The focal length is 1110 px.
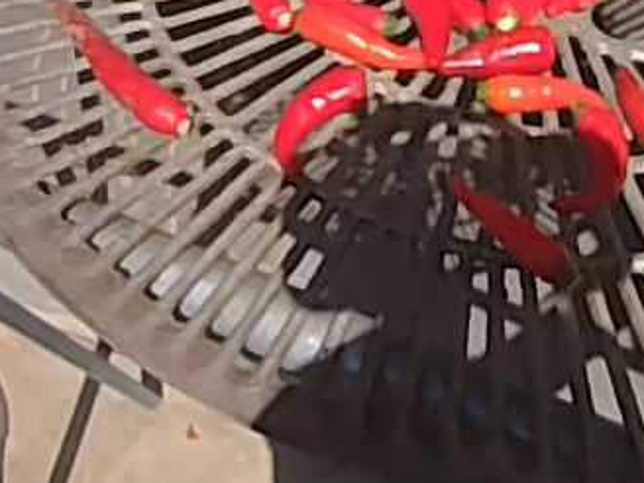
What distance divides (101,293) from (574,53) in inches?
7.23

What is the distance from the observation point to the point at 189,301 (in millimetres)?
322

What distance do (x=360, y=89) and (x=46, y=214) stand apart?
0.11m

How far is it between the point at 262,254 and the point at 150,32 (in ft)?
0.32

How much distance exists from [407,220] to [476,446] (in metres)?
0.08

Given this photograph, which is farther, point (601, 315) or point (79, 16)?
point (79, 16)

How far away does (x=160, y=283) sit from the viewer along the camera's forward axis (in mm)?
322

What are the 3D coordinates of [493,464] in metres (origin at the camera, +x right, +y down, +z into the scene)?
(0.044, 0.058, 0.288)

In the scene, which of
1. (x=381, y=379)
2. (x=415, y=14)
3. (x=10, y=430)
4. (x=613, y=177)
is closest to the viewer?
(x=381, y=379)

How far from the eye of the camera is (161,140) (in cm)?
34.9

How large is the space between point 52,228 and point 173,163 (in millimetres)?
44

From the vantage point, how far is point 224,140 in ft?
1.16

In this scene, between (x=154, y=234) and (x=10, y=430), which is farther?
(x=10, y=430)

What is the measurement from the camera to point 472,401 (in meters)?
0.30

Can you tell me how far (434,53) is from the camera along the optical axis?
0.37m

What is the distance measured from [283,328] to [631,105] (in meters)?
0.14

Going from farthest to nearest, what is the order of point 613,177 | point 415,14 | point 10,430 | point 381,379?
point 10,430
point 415,14
point 613,177
point 381,379

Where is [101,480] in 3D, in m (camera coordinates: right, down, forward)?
(-0.332, 0.358, 1.664)

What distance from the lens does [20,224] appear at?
12.70 inches

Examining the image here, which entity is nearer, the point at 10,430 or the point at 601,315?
the point at 601,315

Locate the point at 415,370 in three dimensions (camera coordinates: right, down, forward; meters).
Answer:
(0.026, 0.036, 0.309)

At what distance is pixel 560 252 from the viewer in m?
0.32

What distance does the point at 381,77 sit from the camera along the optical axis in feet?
1.22
